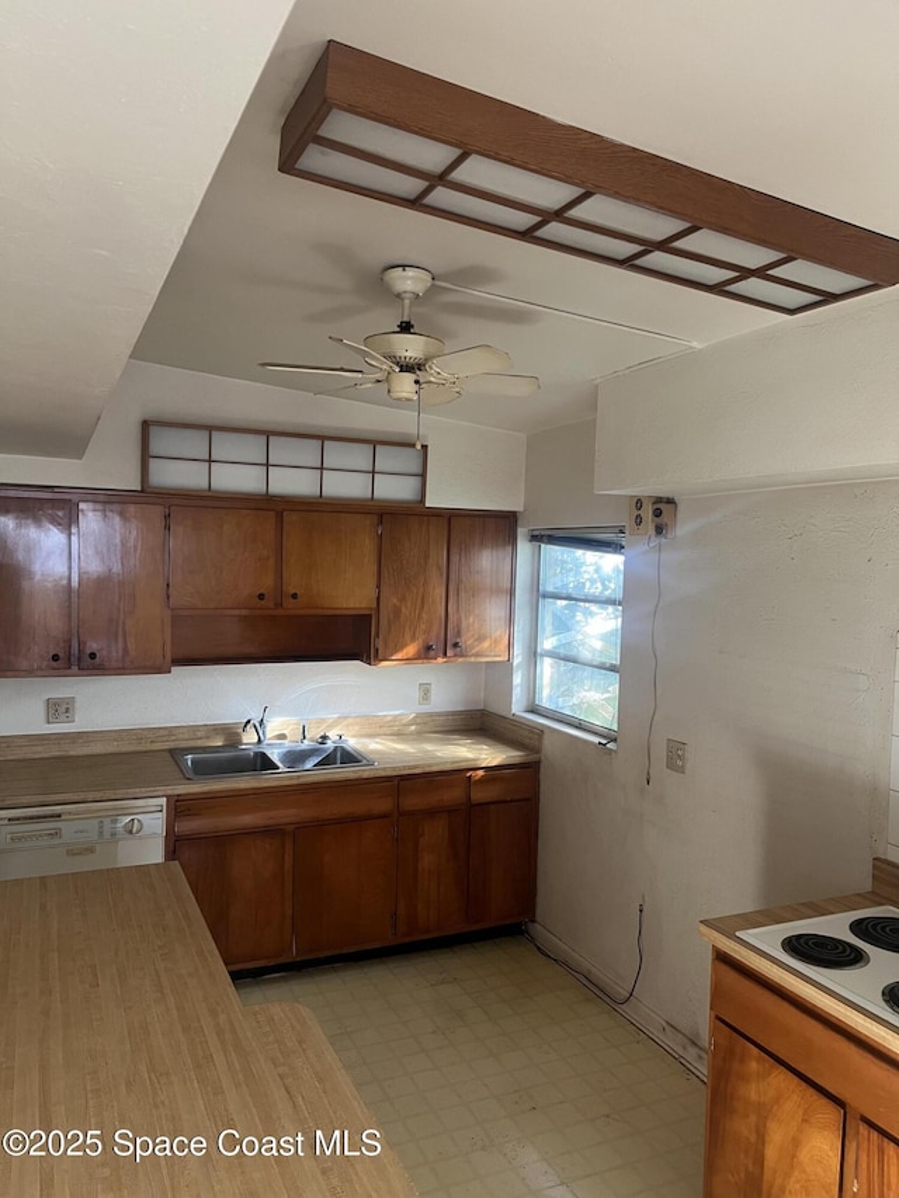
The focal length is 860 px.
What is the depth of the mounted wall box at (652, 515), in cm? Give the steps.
Endpoints: (628, 518), (676, 518)
Physical span ≈ 19.0 cm
Span in the image = 676 − 628 = 48 px
Depth = focal length × physical span / span in the image = 860 × 19.0 / 48 = 340.4 cm
